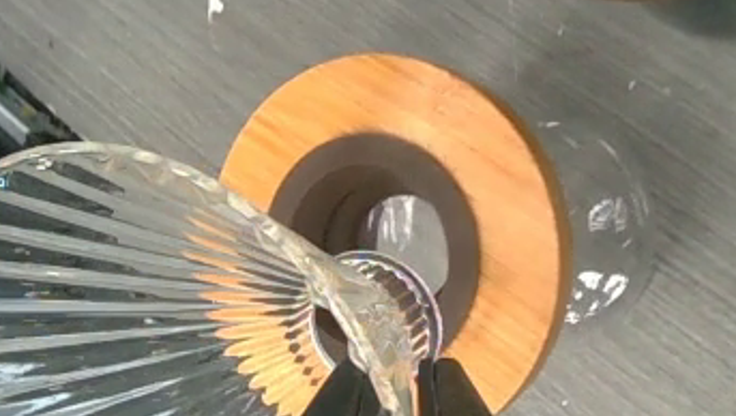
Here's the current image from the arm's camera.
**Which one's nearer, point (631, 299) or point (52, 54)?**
Point (631, 299).

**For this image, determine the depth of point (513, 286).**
21.2 cm.

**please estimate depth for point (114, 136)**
47.1 cm.

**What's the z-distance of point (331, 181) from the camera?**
23.7 cm.

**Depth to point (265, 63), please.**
42.2 cm.

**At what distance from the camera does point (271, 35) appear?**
42.0 cm.

